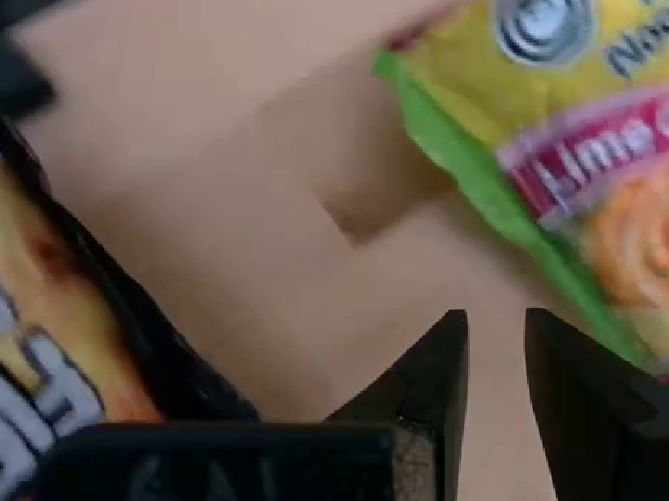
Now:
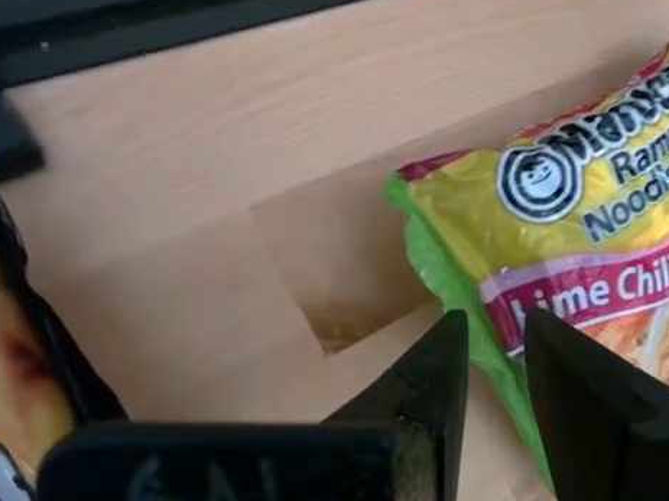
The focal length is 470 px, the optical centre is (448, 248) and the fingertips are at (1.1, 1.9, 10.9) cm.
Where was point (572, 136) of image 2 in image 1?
out of view
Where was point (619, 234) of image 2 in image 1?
[652, 64]
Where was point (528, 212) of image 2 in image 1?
[536, 60]
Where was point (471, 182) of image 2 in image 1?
[465, 39]
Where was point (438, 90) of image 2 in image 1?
out of view
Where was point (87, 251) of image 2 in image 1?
[109, 173]
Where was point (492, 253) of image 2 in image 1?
[503, 114]
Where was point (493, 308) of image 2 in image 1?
[514, 174]
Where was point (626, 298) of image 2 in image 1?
out of view
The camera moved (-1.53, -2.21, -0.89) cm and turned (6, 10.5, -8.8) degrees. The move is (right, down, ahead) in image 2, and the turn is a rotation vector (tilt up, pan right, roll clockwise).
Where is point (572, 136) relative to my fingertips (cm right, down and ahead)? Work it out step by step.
In image 1: out of view, so can't triangulate
Depth by eye ≈ 13.4 cm
Right of the camera = (x - centre x) * depth / focal length = (572 - 448) * 13.4 / 470 = 3.5 cm
Down from the camera = (y - centre y) * depth / focal length = (136 - 248) * 13.4 / 470 = -3.2 cm
From the fingertips = (right, down, depth) - fingertips = (3.5, -3.2, 13.4) - (1.1, 1.9, 10.9) = (2.4, -5.1, 2.5) cm
Between the fingers? no
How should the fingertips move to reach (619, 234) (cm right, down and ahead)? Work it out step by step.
In image 1: (652, 64)
Lens distortion: small
Without the rotation = (652, 64) rotated by (-6, -10.5, 8.8) degrees = (571, 152)
Shift in y = 152 - 234 = -82 px
Pixels from centre = 152 - 248 = -96 px
Depth = (focal length * move down - pixels from centre * move ahead) / shift = (470 * (-2.21) - (-96) * (-0.89)) / (-82) = (-1038.7 - 85.44) / (-82) = -1124.14 / (-82) = 13.7 cm
Right of the camera = (x - centre x) * depth / focal length = (619 - 448) * 13.7 / 470 = 5.0 cm
Down from the camera = (y - centre y) * depth / focal length = (234 - 248) * 13.7 / 470 = -0.4 cm
From the fingertips = (right, down, depth) - fingertips = (5.0, -0.4, 13.7) - (1.1, 1.9, 10.9) = (3.9, -2.3, 2.8) cm
Between the fingers? no
